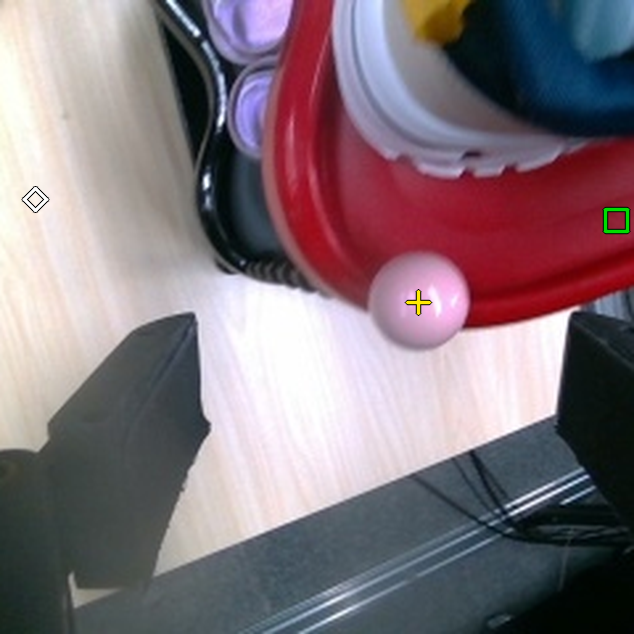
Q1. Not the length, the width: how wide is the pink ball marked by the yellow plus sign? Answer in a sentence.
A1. Width-wise, the pink ball marked by the yellow plus sign comes in at 3.0 centimeters.

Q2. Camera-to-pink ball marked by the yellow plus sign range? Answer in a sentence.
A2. The depth at the pink ball marked by the yellow plus sign is 17.0 centimeters.

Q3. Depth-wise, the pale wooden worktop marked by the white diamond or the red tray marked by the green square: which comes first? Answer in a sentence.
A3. In the comparison between the pale wooden worktop marked by the white diamond and the red tray marked by the green square, the closer to the camera is the red tray.

